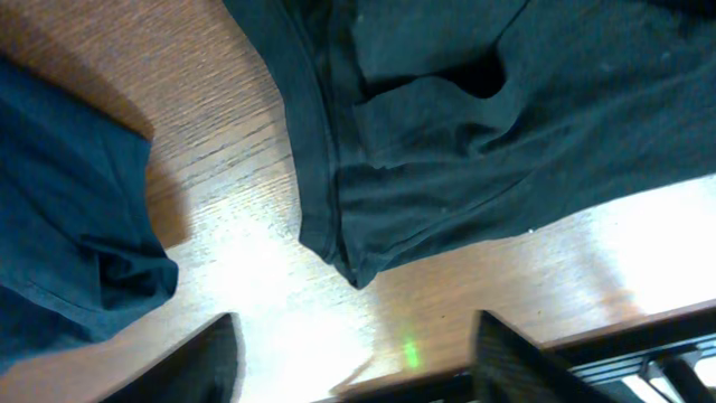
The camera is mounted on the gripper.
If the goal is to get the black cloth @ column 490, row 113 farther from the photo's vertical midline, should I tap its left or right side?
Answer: left
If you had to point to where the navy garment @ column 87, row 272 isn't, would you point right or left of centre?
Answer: right
